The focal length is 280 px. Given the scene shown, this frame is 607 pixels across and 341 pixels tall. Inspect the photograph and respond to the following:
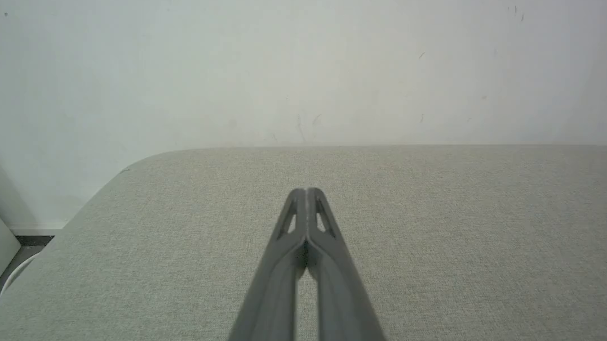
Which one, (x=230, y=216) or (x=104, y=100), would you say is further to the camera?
(x=104, y=100)

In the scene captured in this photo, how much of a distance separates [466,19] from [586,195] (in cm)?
35.4

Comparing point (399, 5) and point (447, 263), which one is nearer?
point (447, 263)

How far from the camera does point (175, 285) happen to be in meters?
0.235

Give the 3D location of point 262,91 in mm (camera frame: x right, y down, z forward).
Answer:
(-84, -162, 563)

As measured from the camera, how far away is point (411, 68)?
0.527 meters

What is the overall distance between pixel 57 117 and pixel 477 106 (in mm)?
916

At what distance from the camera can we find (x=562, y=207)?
0.919ft

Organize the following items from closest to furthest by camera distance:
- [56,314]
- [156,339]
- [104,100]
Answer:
[156,339] < [56,314] < [104,100]

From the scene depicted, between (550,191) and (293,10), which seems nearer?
(550,191)

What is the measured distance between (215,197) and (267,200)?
0.065 meters

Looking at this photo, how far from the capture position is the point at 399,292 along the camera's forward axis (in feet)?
0.707

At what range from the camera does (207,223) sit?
11.55 inches

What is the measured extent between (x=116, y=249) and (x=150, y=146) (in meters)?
0.430

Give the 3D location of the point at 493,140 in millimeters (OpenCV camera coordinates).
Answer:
(440, -69, 613)

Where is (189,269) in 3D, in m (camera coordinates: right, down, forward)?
(-0.099, 0.086, 0.247)

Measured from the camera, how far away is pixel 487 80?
1.757 feet

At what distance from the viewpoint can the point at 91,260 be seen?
26.8 cm

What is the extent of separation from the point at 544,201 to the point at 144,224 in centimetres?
43.7

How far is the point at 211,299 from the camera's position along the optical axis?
0.724ft

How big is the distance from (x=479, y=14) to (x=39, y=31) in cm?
81.7

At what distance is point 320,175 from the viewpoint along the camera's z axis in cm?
36.3

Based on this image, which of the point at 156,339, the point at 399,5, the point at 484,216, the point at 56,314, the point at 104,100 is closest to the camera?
the point at 156,339
